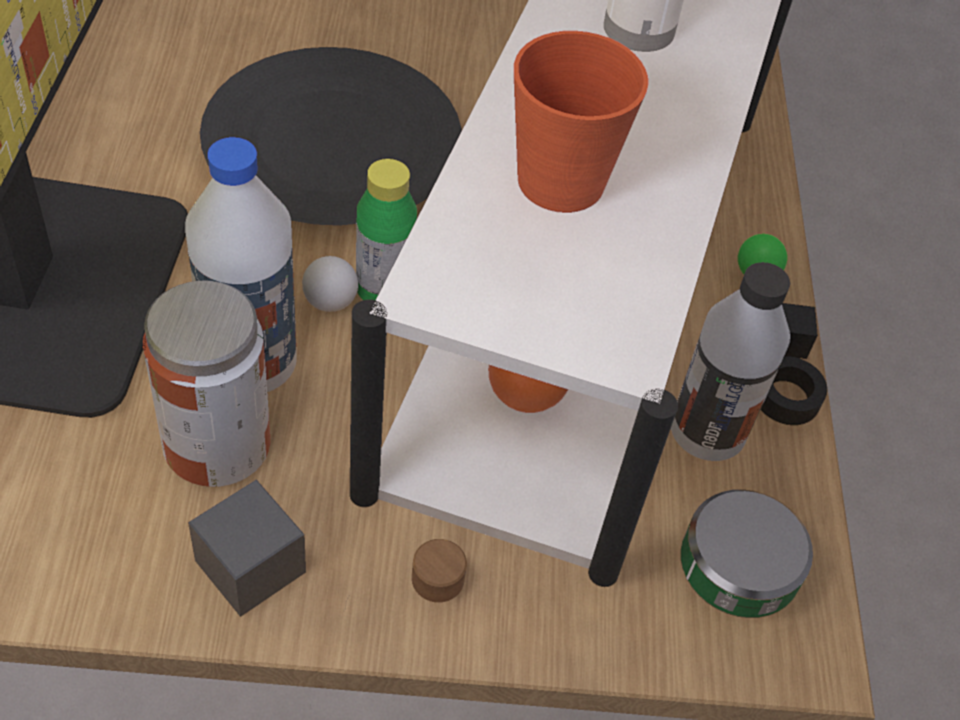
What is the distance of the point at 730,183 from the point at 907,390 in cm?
91.0

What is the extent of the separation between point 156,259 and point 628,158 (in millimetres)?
389

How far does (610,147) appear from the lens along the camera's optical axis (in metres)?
0.770

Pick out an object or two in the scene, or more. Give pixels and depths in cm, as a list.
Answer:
- bottle [247, 248]: 83.6 cm
- can [746, 553]: 86.5 cm

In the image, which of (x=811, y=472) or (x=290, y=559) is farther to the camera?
(x=811, y=472)

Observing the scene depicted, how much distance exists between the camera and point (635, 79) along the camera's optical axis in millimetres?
779

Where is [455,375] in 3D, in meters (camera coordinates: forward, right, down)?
(0.964, -0.018, 0.012)

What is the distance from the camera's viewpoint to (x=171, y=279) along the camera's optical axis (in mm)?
1014

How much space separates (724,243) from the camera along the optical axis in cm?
109.0

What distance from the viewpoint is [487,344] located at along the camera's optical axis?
0.745 m

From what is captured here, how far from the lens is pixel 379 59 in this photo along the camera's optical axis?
1176 millimetres

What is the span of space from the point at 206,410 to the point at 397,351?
203mm

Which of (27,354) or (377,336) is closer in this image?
(377,336)

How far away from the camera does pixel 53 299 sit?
3.212ft

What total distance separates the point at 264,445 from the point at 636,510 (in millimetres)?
267

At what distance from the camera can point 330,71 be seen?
3.825ft

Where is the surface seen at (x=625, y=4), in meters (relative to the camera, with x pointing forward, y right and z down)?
(0.897, 0.101, -0.247)

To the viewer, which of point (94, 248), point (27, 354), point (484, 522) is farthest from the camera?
point (94, 248)
